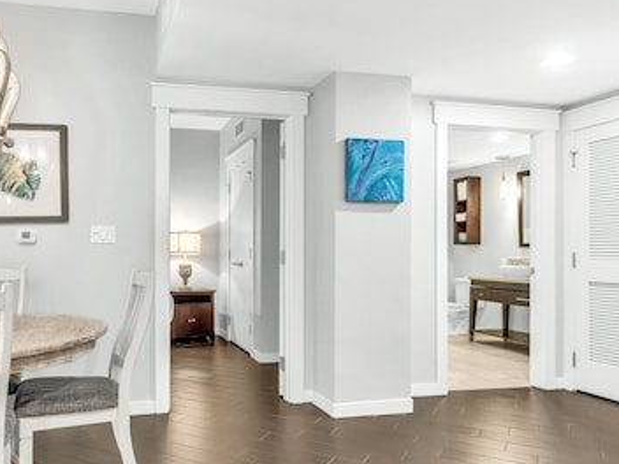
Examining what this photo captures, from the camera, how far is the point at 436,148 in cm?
430

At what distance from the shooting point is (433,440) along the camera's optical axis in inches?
126

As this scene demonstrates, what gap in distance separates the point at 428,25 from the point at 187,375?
3101mm

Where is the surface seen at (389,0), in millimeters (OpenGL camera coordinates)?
(331, 1013, -2679)

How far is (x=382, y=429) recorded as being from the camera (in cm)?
334

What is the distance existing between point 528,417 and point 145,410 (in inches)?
94.6

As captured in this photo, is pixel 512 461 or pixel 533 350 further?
pixel 533 350

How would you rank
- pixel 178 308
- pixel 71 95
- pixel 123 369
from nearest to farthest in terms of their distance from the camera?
pixel 123 369 < pixel 71 95 < pixel 178 308

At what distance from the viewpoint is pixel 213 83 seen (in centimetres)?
373

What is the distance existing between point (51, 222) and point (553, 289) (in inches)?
142

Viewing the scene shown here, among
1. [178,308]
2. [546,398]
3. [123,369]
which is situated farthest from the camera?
[178,308]

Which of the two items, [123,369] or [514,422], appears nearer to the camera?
[123,369]

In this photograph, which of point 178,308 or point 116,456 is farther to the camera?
point 178,308

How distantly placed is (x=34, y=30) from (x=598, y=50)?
10.5 ft

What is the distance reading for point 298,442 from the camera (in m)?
3.05

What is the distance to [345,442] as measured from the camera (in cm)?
309

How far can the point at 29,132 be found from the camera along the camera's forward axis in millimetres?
3258

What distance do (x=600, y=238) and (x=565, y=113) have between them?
0.96 m

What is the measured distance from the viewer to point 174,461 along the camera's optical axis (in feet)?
8.73

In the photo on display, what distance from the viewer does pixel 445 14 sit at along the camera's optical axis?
2864 mm

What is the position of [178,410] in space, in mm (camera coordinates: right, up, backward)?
(-847, -1152, -3541)

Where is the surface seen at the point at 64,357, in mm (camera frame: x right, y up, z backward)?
(-896, -459, -1954)

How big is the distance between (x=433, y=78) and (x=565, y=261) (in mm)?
1761
